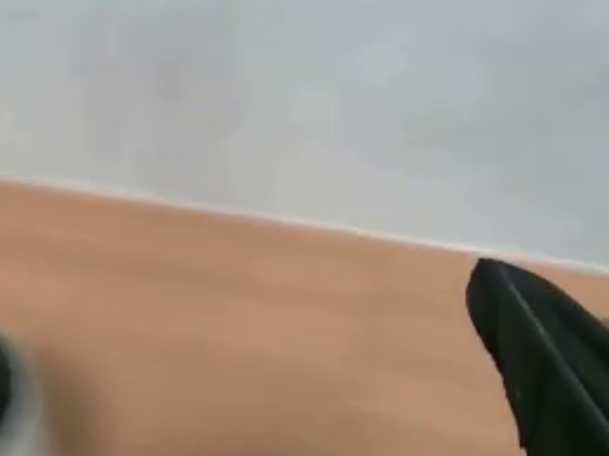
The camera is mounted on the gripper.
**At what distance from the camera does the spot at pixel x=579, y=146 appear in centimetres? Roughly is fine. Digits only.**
77

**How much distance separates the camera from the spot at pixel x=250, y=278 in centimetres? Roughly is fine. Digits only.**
82

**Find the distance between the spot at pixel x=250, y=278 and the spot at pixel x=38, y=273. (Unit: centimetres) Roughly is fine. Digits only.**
23

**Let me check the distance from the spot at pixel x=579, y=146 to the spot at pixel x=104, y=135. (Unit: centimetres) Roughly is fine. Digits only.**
47

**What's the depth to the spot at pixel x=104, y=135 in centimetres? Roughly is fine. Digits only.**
85

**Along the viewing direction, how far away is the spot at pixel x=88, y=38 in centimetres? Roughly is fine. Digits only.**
79

